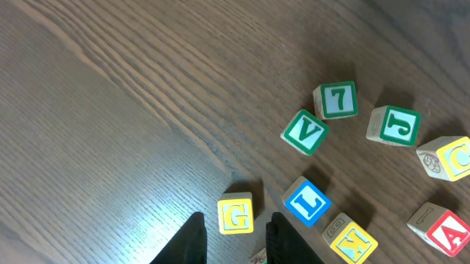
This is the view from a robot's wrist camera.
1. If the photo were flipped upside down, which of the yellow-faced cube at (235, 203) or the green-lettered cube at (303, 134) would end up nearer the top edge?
The yellow-faced cube.
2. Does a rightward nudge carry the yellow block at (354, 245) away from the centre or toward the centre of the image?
Away from the centre.
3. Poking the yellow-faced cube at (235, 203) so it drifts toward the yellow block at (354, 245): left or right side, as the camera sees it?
Left.
